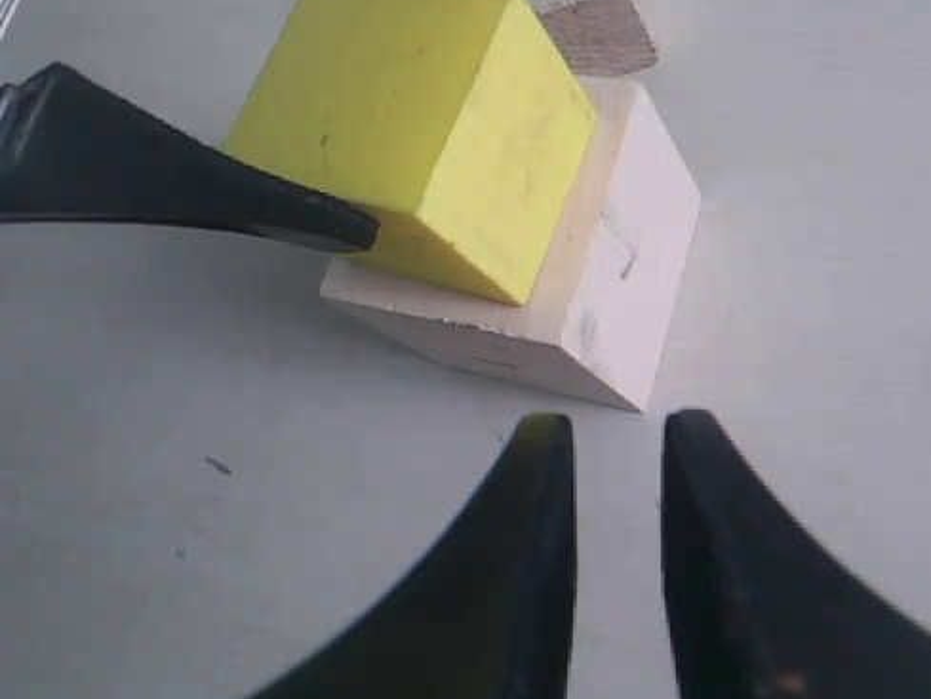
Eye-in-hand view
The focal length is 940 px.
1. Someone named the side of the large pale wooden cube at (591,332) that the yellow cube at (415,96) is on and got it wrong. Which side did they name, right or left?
right
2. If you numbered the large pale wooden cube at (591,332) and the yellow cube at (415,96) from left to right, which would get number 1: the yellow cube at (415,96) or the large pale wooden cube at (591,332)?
the yellow cube
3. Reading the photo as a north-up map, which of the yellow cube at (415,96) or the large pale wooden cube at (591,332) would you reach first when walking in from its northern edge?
the yellow cube
